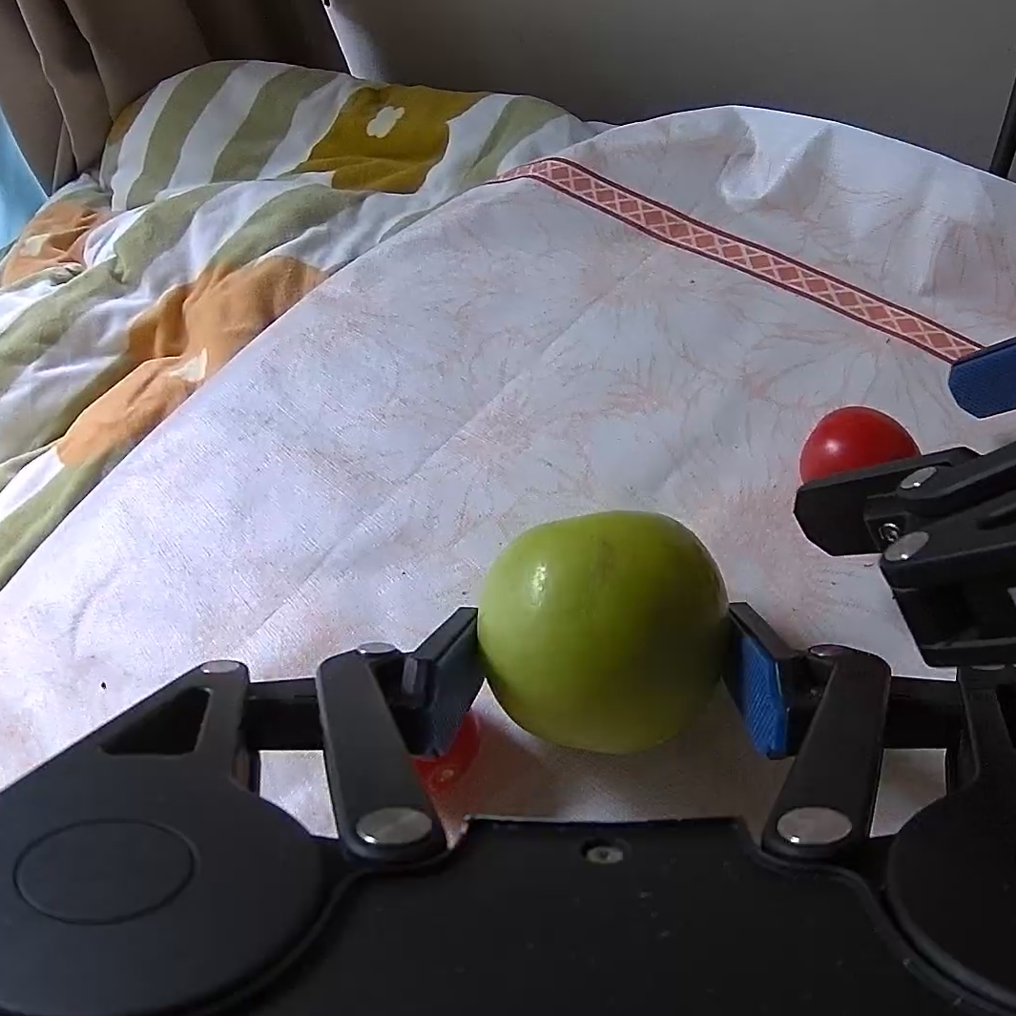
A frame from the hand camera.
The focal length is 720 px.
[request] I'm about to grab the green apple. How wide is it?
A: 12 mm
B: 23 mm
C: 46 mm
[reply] C
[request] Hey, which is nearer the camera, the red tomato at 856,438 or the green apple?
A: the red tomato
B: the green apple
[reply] B
